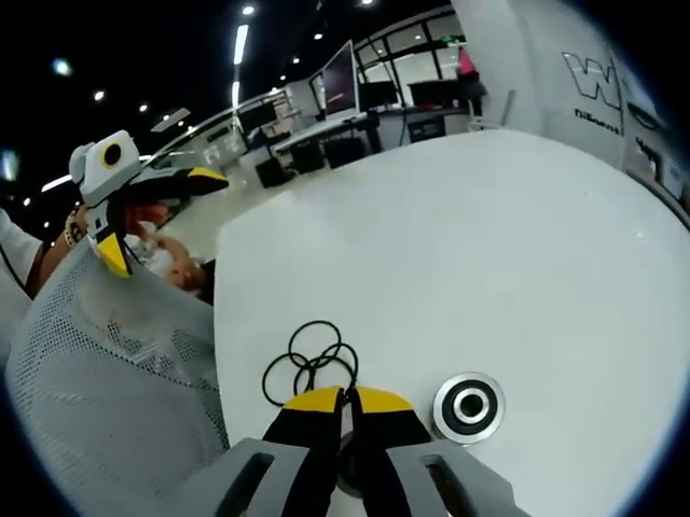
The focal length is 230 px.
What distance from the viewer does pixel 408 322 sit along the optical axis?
6.38 inches

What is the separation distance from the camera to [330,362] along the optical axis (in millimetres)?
154

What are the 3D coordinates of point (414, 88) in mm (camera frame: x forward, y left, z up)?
(2422, -982, 2736)

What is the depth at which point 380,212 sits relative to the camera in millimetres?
295

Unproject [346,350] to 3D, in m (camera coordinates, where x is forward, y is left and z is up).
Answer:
(0.158, 0.001, -0.055)

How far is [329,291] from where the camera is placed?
20.9 cm

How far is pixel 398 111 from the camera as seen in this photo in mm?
1773

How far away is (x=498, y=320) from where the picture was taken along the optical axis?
139 mm

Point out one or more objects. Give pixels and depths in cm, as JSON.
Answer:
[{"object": "wheels", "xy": [469, 406], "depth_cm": 9.0}]

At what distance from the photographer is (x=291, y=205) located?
0.406m

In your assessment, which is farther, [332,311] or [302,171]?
[302,171]

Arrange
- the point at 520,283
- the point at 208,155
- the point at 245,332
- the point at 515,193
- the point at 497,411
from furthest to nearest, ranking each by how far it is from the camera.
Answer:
the point at 208,155
the point at 515,193
the point at 245,332
the point at 520,283
the point at 497,411

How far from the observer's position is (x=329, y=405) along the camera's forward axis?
8.2 cm

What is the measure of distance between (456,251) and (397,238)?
0.219 feet

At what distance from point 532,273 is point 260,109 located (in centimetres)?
373.9

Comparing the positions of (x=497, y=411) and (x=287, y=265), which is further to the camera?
(x=287, y=265)

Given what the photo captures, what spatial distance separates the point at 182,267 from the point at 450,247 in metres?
0.801

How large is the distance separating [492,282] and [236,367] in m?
0.229
